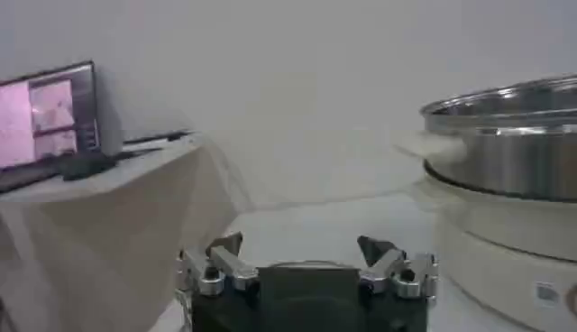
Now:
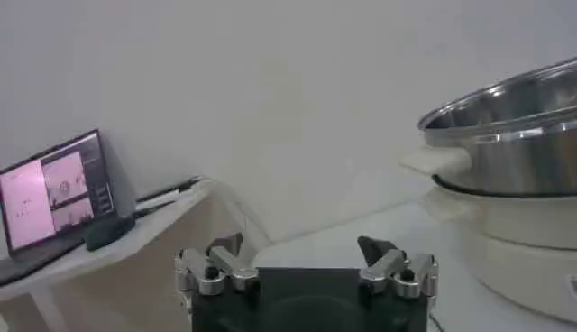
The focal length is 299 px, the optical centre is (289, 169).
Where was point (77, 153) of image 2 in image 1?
[67, 82]
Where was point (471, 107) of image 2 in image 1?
[478, 105]
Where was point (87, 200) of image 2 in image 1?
[72, 133]
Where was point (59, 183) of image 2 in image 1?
[46, 110]
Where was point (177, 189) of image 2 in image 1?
[166, 138]
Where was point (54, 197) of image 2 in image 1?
[38, 123]
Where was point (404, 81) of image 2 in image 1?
[416, 69]
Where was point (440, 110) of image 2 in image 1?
[446, 102]
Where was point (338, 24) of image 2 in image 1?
out of view
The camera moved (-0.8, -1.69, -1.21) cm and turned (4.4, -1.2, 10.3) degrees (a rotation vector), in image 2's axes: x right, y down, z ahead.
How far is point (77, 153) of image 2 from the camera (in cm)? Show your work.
Match in image 1: (67, 82)
Lens distortion: small
Without the rotation = (67, 82) rotated by (-4.4, 1.2, -10.3) degrees = (70, 146)
Parallax in x = 70 − 77 = -7 px, too small to triangulate
Estimated depth ≈ 81.1 cm
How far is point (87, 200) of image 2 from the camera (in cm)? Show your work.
Match in image 1: (72, 133)
Lens distortion: small
Without the rotation = (72, 133) rotated by (-4.4, 1.2, -10.3) degrees = (81, 194)
Parallax in x = 81 − 87 = -6 px, too small to triangulate
Estimated depth ≈ 78.8 cm
